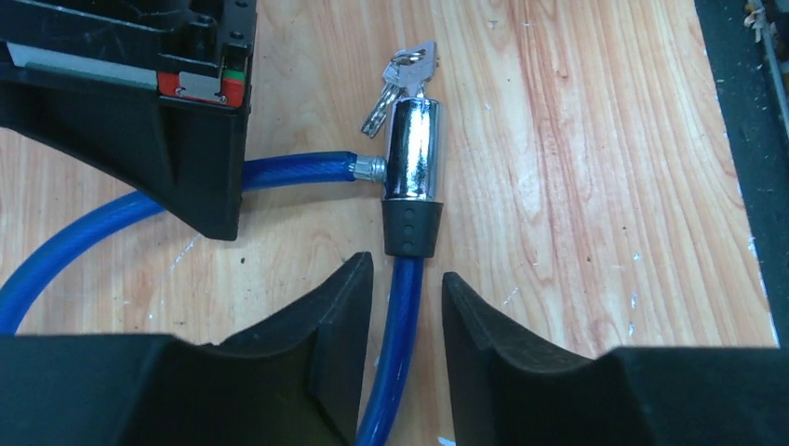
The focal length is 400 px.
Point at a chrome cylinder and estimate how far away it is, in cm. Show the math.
Location: (415, 163)
Edge pixels: (412, 199), (418, 97)
Size in the image = sqrt((418 - 412)^2 + (199 - 97)^2) = 102 px
Physical size ≈ 3.9 cm
Depth = focal length * physical size / size in the image = 400 * 3.9 / 102 = 15.3 cm
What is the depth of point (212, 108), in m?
0.11
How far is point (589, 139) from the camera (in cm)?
16.1
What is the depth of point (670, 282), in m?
0.15
